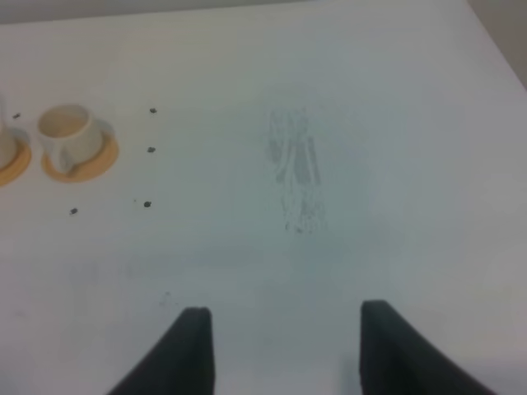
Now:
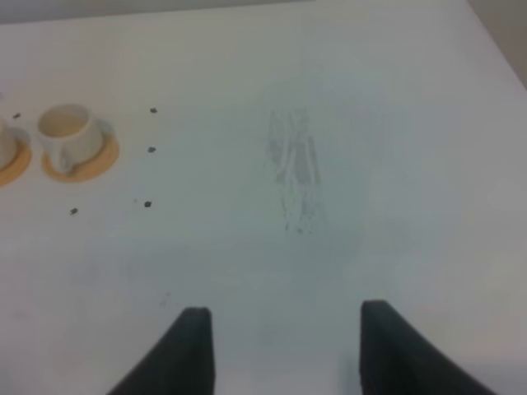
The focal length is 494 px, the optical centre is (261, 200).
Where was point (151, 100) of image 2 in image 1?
[149, 101]
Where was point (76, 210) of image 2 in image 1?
[76, 210]
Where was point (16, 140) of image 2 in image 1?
[16, 140]
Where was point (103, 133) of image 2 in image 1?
[102, 133]
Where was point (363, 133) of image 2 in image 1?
[363, 133]
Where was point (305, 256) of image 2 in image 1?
[305, 256]
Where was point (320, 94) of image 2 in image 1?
[320, 94]
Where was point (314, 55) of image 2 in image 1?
[313, 55]
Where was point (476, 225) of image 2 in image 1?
[476, 225]
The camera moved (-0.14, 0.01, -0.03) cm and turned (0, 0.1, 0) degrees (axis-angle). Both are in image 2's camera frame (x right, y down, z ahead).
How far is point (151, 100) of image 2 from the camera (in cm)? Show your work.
Match in image 1: (149, 101)
Lens distortion: small
Without the rotation = (149, 101) rotated by (0, -0.1, 0) degrees = (148, 101)
Shift in x = 148 - 151 = -3 px, too small to triangulate
Depth by eye ≈ 55.6 cm
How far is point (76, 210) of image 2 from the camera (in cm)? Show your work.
Match in image 1: (76, 210)
Lens distortion: small
Without the rotation = (76, 210) rotated by (0, -0.1, 0) degrees = (75, 210)
Shift in x = 75 - 76 = -1 px, too small to triangulate
Depth by eye ≈ 45.8 cm
